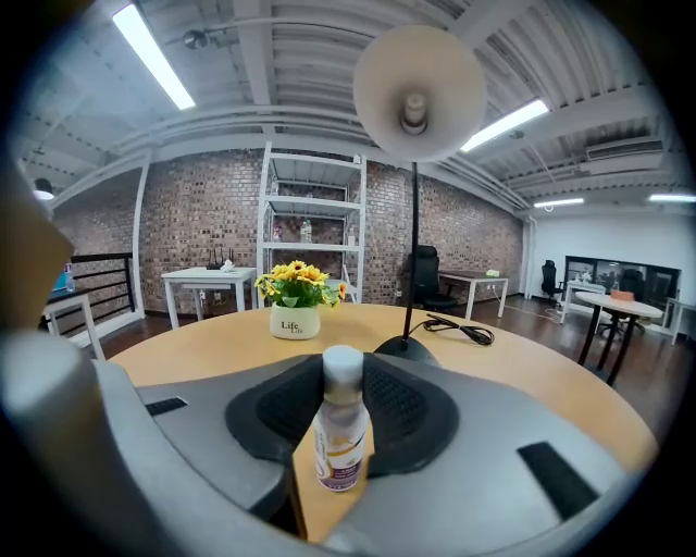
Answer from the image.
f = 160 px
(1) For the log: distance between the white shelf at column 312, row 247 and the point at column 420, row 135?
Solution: about 5 feet
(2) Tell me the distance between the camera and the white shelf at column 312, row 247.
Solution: about 5 feet
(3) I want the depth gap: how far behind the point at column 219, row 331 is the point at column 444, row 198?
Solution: about 7 feet
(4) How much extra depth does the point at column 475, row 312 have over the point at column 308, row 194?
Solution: about 2 feet
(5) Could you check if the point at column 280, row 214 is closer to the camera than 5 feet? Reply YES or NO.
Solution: NO
